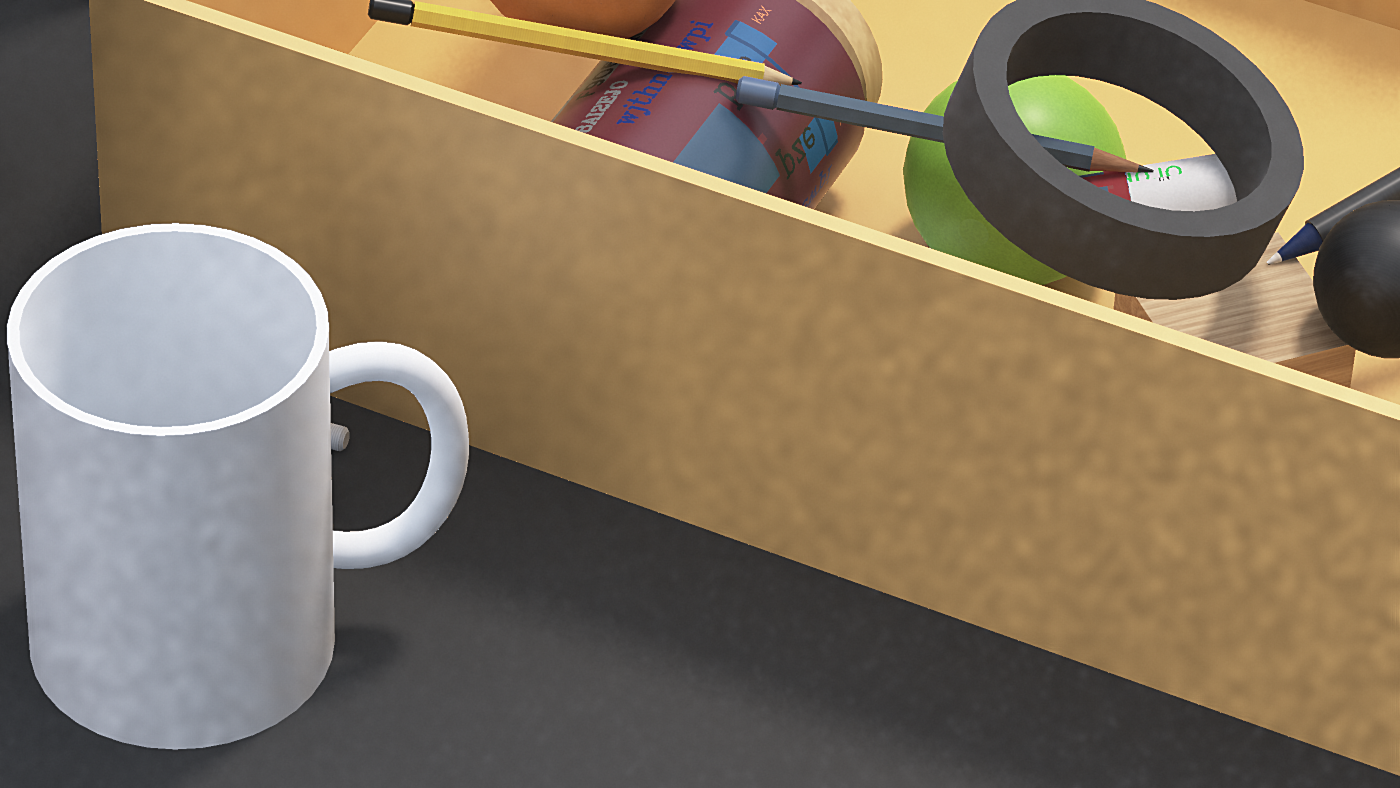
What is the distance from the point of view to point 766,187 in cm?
150.8

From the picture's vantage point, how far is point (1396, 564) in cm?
138.7

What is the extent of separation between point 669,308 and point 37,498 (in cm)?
17.8

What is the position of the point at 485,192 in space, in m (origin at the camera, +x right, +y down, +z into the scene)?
(-0.057, -0.054, 1.453)

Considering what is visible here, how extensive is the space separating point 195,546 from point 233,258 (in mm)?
81

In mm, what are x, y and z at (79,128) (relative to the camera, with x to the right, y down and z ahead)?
(-184, -79, 1614)

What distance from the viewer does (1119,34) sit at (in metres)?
1.49

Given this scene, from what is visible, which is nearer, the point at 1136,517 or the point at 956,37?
the point at 1136,517

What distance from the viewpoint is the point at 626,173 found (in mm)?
1425

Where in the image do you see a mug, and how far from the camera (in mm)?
[199, 517], 1372 mm

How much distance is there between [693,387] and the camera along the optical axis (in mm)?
1463

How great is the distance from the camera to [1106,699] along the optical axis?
1450 millimetres

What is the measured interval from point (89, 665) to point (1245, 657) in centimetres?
30.2

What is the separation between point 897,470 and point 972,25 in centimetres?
25.2

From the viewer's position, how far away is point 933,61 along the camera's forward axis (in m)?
1.65

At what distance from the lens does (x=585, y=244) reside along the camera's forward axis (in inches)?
57.00
